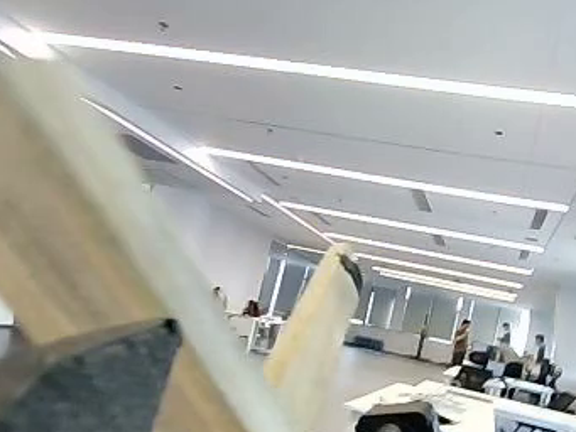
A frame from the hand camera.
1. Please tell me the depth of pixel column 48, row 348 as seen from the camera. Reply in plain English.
That's 2.9 inches.
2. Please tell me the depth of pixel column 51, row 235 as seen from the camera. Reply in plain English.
That's 6.4 inches.
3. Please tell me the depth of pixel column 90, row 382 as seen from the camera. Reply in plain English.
That's 2.9 inches.
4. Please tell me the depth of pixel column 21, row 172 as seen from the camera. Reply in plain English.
That's 6.4 inches.
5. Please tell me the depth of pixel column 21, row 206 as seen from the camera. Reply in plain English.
That's 6.4 inches.
